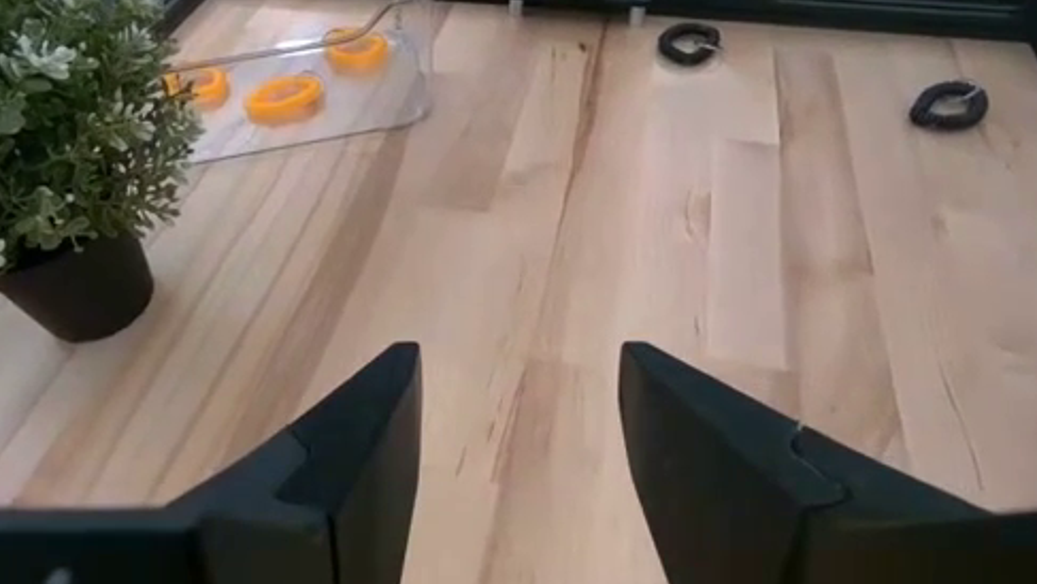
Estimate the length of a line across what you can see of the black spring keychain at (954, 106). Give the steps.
Actual size ≈ 4.9 cm
Edge pixels: (912, 106), (986, 106)
Apparent size = 986 − 912 = 74 px
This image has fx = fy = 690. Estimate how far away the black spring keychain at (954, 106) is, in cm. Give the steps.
Depth = focal length × actual size / apparent size = 690 × 4.9 / 74 = 45.7 cm
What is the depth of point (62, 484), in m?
0.340
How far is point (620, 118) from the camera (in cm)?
51.0
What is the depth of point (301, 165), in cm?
49.5
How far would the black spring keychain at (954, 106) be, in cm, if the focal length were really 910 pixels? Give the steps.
Depth = focal length × actual size / apparent size = 910 × 4.9 / 74 = 60.3 cm
